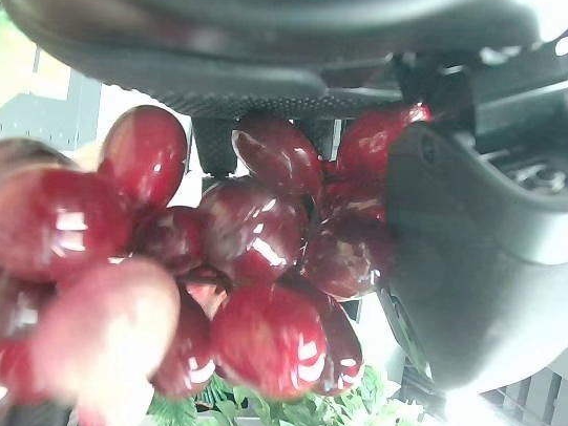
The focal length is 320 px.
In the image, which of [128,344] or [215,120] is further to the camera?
[215,120]

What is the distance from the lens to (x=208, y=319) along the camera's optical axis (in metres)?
0.07

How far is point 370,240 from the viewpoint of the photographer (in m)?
0.07

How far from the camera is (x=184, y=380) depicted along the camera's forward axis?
0.212 ft

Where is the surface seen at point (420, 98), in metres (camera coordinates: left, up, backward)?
(-0.024, 0.020, -0.057)

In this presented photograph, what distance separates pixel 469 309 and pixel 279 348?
0.118 feet

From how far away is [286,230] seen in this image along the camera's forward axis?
0.07 m

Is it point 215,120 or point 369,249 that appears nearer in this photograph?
point 369,249

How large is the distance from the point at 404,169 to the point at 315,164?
1.04 inches

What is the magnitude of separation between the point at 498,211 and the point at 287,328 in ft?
0.14

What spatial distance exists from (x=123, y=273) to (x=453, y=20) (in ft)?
0.23

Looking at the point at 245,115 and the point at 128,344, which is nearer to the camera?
the point at 128,344

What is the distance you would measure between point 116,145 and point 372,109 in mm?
57

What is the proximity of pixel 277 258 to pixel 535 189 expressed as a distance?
0.05 meters

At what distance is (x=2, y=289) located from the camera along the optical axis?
0.06 m

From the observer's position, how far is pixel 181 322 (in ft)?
0.23

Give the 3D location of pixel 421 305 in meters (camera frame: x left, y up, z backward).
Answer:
(-0.029, -0.019, -0.066)

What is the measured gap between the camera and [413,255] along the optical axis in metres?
0.07

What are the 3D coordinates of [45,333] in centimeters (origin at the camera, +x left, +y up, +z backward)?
(4.5, -2.3, -6.0)

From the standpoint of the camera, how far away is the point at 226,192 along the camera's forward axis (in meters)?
0.07

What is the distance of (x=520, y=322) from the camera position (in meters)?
0.05
